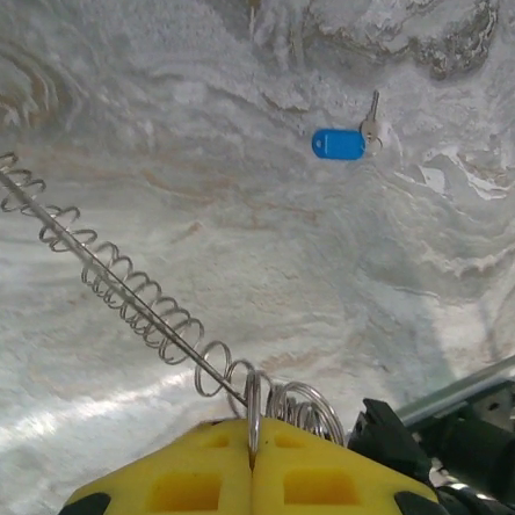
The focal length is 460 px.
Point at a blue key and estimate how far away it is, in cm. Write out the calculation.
Position in the image: (331, 144)
Endpoints: (338, 130), (338, 159)
Apparent span = 159 - 130 = 29 px
Actual span: about 2.2 cm
Depth = focal length * actual span / apparent span = 460 * 2.2 / 29 = 34.9 cm
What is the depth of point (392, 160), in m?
0.380
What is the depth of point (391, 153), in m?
0.378
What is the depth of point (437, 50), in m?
0.389
